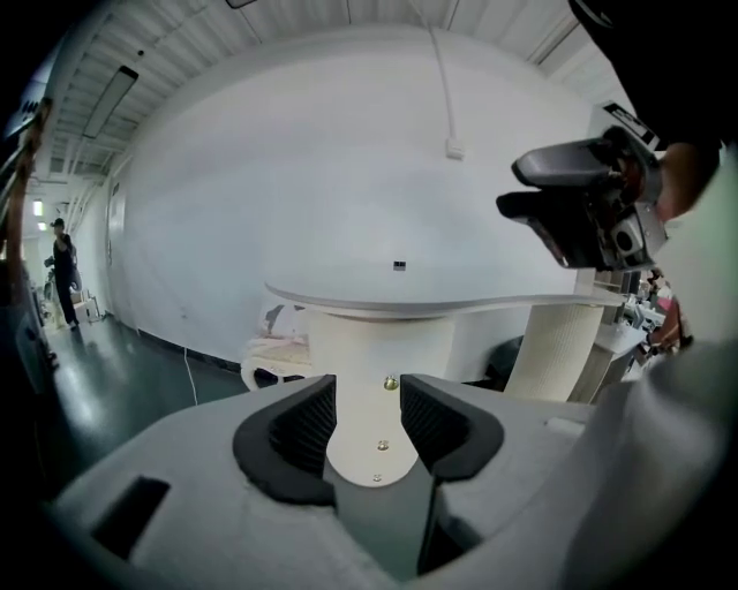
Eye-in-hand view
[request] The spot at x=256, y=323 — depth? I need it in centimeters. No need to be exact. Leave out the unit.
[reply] 89
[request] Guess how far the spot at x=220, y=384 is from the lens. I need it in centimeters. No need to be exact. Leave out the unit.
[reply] 89
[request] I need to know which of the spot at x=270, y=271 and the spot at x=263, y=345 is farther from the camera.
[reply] spot at x=270, y=271
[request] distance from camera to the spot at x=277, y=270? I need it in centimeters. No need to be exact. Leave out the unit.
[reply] 82
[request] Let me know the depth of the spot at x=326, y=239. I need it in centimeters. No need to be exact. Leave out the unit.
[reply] 78
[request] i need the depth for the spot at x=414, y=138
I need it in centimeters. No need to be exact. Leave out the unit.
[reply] 66
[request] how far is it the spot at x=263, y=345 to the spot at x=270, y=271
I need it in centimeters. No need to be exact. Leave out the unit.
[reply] 37
